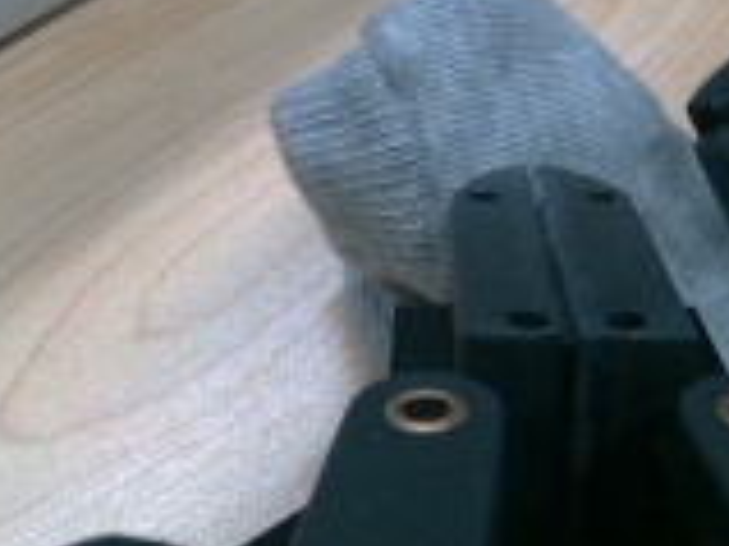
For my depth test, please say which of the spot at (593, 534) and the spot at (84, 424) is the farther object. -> The spot at (84, 424)
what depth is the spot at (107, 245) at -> ~148 mm
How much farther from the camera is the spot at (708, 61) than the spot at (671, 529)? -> ~98 mm
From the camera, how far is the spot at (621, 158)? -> ~101 mm
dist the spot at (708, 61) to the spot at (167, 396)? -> ~106 mm
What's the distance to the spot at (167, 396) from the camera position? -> ~133 mm
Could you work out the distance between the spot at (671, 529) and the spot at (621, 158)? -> ~44 mm
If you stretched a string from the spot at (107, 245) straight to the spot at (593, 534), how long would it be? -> ~95 mm
